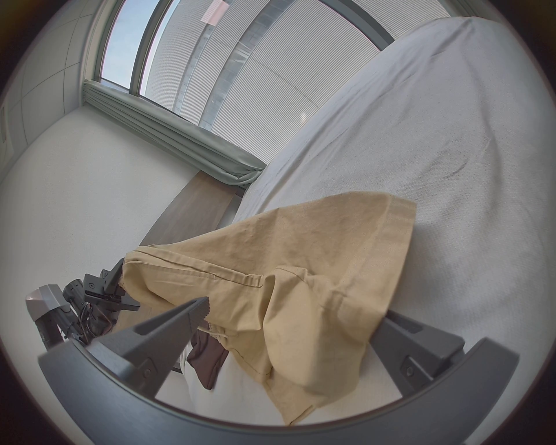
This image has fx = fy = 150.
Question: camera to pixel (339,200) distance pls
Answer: Approx. 15.5 centimeters.

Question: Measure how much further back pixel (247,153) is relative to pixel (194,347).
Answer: Approx. 85.5 centimeters.

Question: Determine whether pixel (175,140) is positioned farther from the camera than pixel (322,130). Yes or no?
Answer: Yes.

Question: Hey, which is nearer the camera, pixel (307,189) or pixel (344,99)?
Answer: Pixel (307,189).

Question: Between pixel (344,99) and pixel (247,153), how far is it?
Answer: Approx. 89.2 centimeters.

